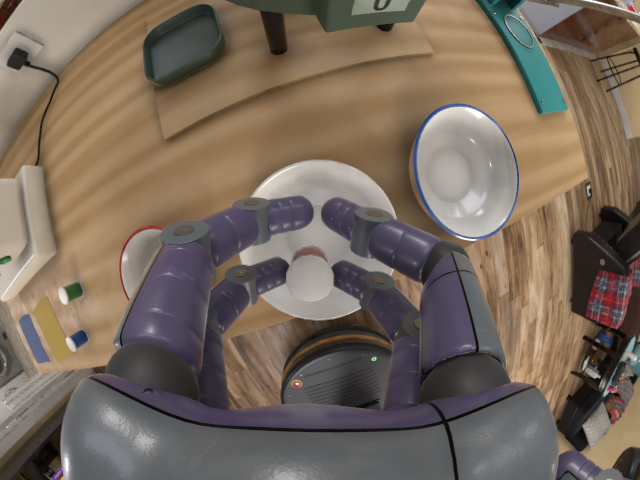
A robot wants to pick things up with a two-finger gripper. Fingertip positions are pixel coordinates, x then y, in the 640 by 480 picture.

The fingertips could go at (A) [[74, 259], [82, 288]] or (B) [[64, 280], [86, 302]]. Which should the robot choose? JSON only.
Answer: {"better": "B", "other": "slips"}

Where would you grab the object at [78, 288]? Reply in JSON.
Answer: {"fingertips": [[70, 277], [80, 304]]}

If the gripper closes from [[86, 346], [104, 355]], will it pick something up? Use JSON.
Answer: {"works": false, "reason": "finger_hits_object"}

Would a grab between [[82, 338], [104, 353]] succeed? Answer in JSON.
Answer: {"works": false, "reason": "finger_hits_object"}

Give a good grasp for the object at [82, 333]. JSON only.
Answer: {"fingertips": [[74, 325], [87, 349]]}

